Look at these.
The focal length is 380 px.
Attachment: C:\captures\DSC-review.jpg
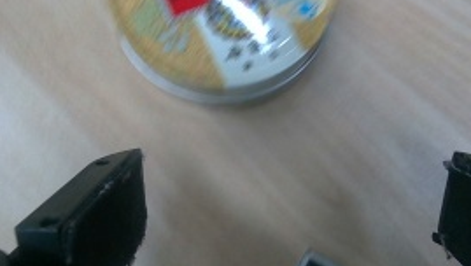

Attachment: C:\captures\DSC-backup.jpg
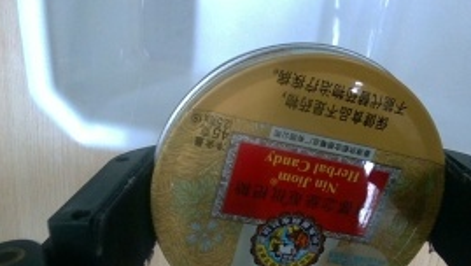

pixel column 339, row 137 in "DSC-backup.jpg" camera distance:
8cm
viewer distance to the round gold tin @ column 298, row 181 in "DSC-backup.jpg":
8cm
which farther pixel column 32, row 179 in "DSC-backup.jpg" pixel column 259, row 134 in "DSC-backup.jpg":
pixel column 32, row 179 in "DSC-backup.jpg"
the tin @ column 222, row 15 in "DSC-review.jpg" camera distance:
11cm
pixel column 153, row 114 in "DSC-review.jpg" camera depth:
13cm
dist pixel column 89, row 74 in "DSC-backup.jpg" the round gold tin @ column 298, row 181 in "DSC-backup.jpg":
19cm
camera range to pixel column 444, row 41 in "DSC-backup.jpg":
25cm
